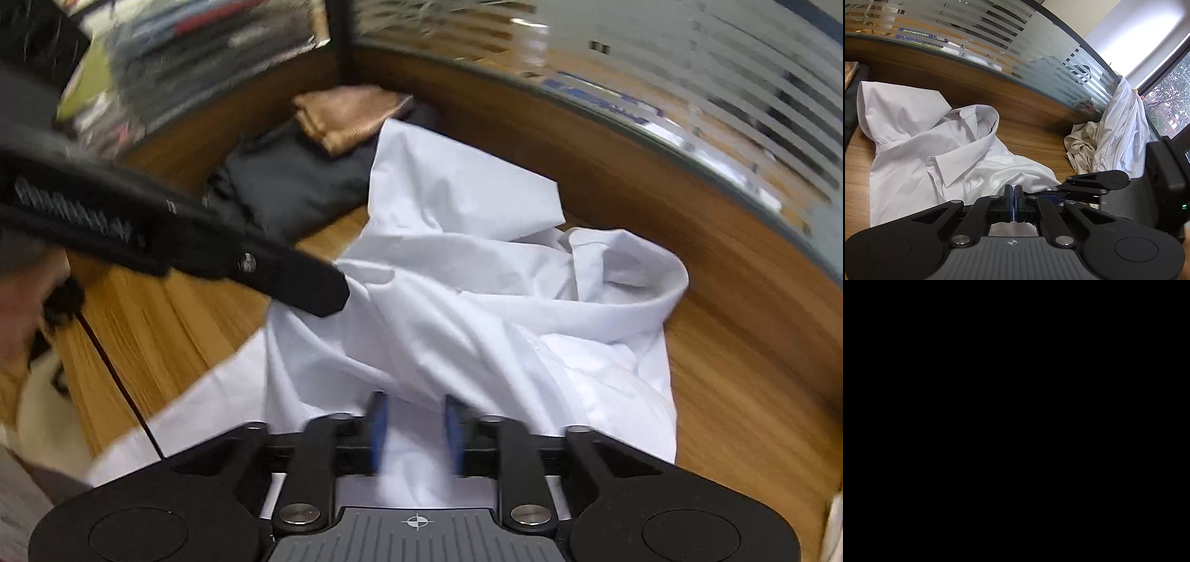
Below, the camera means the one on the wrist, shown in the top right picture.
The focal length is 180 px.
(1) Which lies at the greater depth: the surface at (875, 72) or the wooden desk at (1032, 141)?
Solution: wooden desk at (1032, 141)
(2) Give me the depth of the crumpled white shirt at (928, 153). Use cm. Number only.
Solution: 31.0
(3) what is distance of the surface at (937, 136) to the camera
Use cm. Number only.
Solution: 31.9
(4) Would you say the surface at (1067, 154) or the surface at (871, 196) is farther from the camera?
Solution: surface at (1067, 154)
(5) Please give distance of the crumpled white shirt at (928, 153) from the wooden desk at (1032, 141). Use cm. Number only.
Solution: 37.9
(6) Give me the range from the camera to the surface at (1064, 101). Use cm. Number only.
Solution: 62.7
